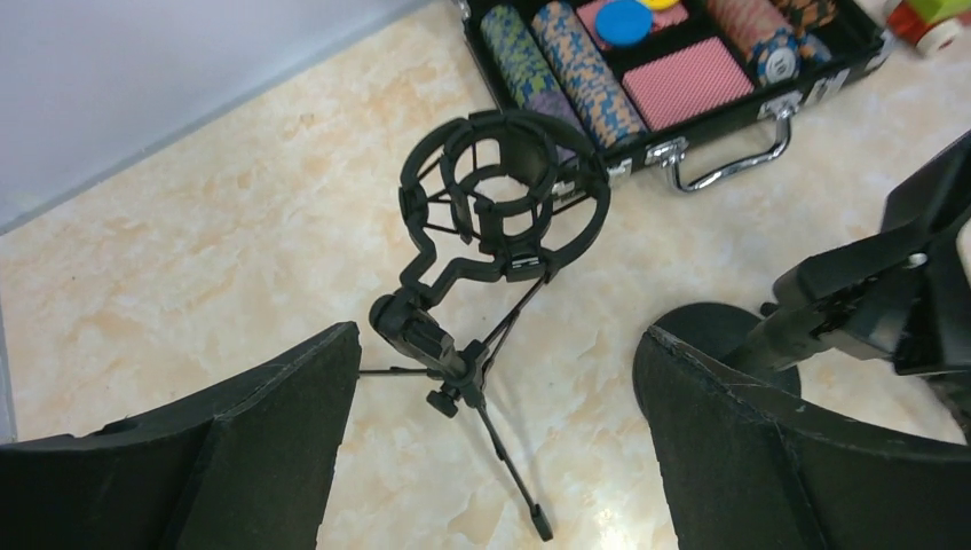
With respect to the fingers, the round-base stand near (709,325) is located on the right.
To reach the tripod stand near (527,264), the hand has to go right.
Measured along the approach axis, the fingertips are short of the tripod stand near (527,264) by 5.7 centimeters.
